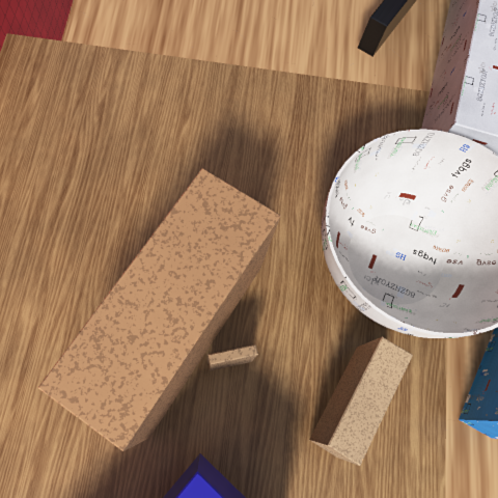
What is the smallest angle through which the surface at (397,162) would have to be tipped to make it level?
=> 69°
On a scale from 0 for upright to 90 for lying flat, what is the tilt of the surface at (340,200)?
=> 27°
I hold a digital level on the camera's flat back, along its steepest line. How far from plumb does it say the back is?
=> 71°
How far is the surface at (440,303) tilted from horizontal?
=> 48°
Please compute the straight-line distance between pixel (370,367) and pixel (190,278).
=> 14.4 centimetres
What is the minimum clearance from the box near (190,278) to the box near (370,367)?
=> 9.9 centimetres
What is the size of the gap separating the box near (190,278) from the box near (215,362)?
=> 0.6 centimetres
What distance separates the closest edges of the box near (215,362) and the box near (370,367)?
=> 6.7 centimetres
